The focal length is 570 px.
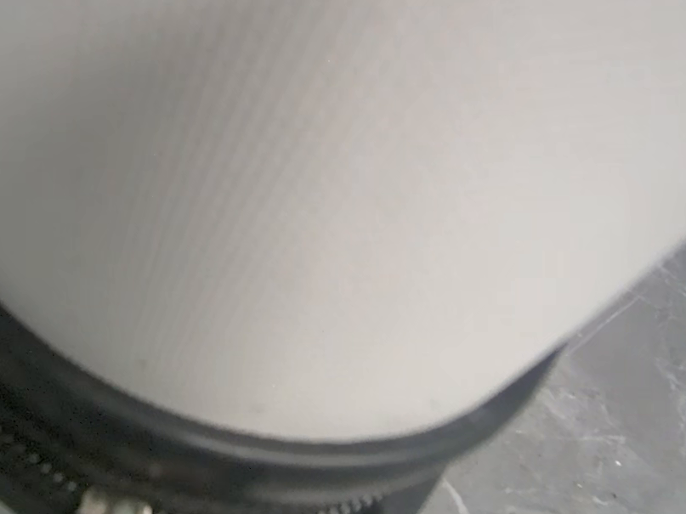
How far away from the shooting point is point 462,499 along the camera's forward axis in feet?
0.709

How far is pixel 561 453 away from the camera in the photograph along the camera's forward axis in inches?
9.80

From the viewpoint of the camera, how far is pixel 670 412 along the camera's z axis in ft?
0.944

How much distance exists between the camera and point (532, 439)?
0.247 m

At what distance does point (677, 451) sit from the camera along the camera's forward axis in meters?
0.273
